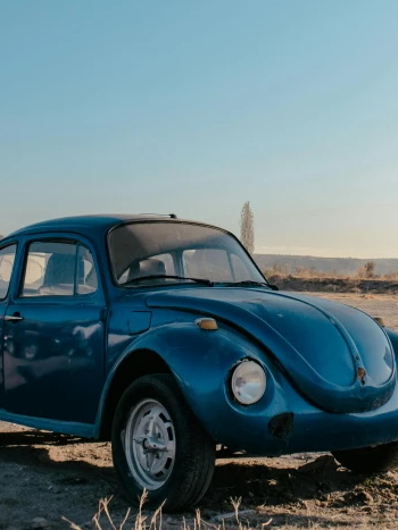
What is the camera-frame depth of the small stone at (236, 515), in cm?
476.6
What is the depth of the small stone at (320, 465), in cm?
609.0
